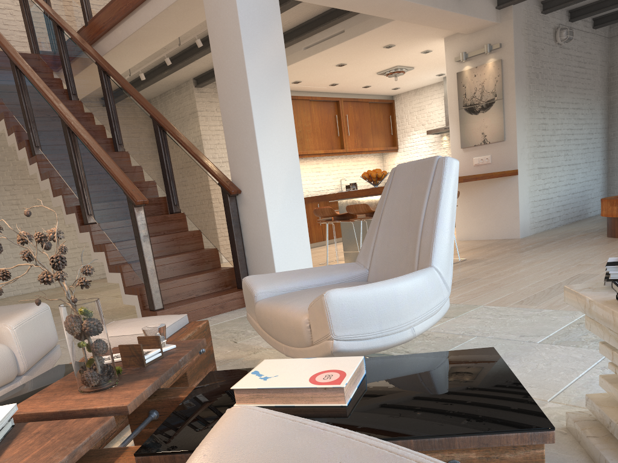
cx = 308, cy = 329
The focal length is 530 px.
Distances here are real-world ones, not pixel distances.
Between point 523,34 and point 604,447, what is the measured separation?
6.96 meters

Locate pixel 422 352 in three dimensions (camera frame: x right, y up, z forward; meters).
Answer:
(0.61, -0.12, 2.85)

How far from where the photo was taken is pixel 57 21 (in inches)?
247

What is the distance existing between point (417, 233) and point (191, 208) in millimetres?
3305

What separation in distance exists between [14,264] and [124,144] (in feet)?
12.4

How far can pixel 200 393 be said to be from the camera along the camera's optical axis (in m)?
1.61

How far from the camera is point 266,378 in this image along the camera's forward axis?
1.49 meters

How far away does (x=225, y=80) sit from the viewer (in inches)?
175

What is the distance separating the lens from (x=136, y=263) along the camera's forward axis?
4413mm

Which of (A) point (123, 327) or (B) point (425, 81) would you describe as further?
(B) point (425, 81)

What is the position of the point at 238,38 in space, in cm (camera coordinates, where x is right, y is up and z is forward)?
(-56, 232, 420)

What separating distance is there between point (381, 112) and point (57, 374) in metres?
10.5

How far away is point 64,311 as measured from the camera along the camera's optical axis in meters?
1.55

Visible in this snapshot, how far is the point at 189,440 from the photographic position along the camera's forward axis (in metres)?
1.28

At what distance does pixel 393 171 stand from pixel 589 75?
7516 millimetres

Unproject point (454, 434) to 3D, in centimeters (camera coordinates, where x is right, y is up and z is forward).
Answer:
(32, -23, 114)

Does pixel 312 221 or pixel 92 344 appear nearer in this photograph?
pixel 92 344

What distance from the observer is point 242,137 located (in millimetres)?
4479

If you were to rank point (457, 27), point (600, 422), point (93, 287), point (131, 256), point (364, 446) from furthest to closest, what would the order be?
point (93, 287), point (457, 27), point (131, 256), point (600, 422), point (364, 446)

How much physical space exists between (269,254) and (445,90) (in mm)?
7332

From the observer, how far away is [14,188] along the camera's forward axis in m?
8.34

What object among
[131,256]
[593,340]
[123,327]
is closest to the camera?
[123,327]
